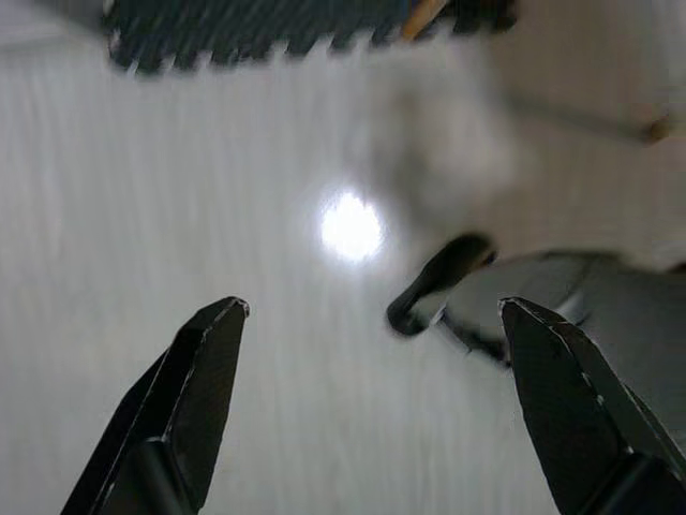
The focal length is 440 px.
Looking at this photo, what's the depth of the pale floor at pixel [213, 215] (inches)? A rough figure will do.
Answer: 23 inches
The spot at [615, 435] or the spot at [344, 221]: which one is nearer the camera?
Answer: the spot at [615, 435]
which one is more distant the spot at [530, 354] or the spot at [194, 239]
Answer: the spot at [194, 239]
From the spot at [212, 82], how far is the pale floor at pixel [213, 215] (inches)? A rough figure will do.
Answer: 7 inches
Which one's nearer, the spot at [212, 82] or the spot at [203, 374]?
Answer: the spot at [203, 374]
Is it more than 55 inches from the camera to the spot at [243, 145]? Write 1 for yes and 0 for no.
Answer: 0
